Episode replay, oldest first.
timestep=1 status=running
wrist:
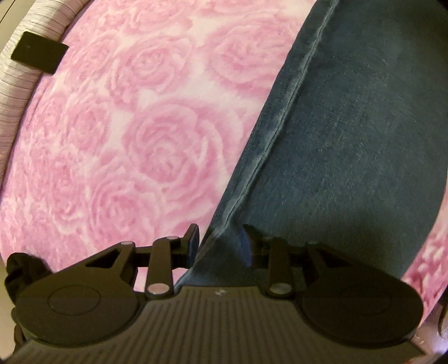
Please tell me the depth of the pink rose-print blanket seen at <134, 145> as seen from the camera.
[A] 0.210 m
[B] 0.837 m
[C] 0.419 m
A
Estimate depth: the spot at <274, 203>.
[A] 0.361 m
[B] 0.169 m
B
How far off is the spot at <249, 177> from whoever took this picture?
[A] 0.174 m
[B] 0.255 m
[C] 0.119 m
A
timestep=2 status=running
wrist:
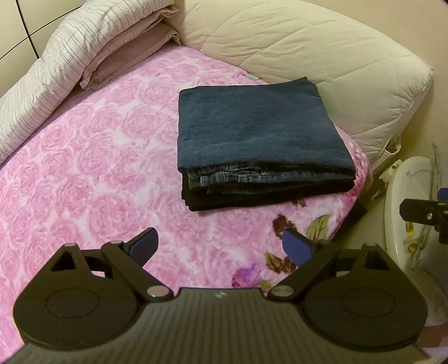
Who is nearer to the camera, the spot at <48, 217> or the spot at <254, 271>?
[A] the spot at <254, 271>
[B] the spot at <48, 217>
A
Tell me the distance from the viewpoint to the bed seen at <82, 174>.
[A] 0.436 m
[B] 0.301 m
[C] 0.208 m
A
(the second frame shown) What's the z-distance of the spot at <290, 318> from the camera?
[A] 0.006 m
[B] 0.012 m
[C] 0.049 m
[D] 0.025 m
C
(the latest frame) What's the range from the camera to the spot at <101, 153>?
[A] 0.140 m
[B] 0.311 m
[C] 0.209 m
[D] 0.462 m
D
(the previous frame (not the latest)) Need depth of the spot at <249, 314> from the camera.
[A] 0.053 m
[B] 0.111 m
A
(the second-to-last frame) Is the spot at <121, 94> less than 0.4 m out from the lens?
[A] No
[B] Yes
B
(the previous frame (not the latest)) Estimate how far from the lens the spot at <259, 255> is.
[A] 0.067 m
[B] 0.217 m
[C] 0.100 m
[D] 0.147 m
C
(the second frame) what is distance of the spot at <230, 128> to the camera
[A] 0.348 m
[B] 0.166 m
A
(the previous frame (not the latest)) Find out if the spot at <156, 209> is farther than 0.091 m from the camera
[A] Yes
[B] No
A
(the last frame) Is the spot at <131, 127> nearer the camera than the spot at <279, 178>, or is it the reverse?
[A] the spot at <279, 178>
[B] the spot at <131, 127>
A
